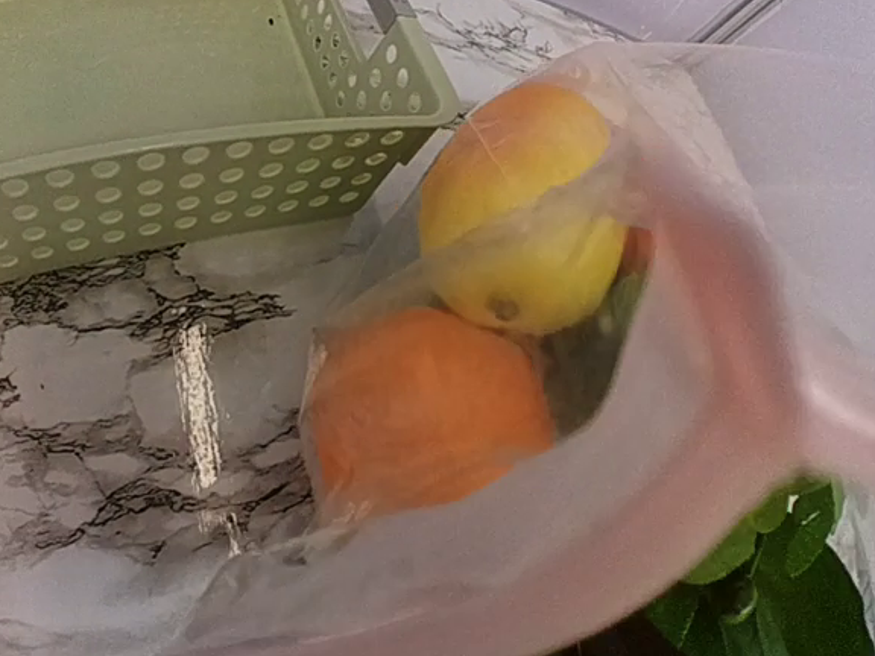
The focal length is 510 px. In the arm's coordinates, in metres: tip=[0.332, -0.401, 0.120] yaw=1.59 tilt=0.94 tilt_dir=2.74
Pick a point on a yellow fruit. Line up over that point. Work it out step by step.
Yellow fruit: at (538, 135)
Spot straight below the gripper: (299, 553)
Offset right in the image ≈ 0.020 m
Offset up in the image ≈ 0.104 m
Image right, in the arm's axes = (cos(yaw), sin(yaw)) = (cos(1.59), sin(1.59)) = (-0.019, 1.000)
Image up, in the arm's axes = (-sin(yaw), cos(yaw)) = (-1.000, -0.019)
Move = offset right × image right + offset up × image up = 0.020 × (-0.019, 1.000) + 0.104 × (-1.000, -0.019) = (-0.104, 0.018) m
Goal = tip + move = (0.332, -0.401) + (-0.104, 0.018) = (0.228, -0.383) m
Length of the move = √((-0.104)² + 0.018²) = 0.106 m
Lined up before moving (within 0.02 m)? 0.106 ≥ 0.02, so no
